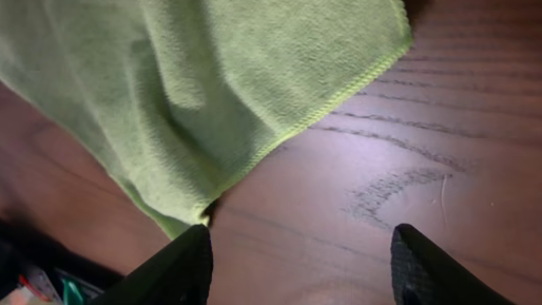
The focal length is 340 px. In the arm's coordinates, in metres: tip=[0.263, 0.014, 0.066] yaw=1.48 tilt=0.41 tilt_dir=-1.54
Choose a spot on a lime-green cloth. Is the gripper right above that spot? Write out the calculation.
Lime-green cloth: pixel (185, 42)
Going straight down, the gripper lands at: (366, 126)
Gap right in the image ≈ -0.087 m
Gap up in the image ≈ 0.034 m
Image right, in the arm's axes = (cos(yaw), sin(yaw)) = (cos(1.48), sin(1.48)) = (0.091, 0.996)
Image up, in the arm's axes = (-sin(yaw), cos(yaw)) = (-0.996, 0.091)
Move = gap right × image right + gap up × image up = -0.087 × (0.091, 0.996) + 0.034 × (-0.996, 0.091) = (-0.042, -0.084) m
Target = tip + move = (0.263, 0.014) + (-0.042, -0.084) = (0.221, -0.070) m
Distance to move = √((-0.042)² + (-0.084)²) = 0.094 m
Lined up (within 0.02 m)? 0.094 ≥ 0.02, so no
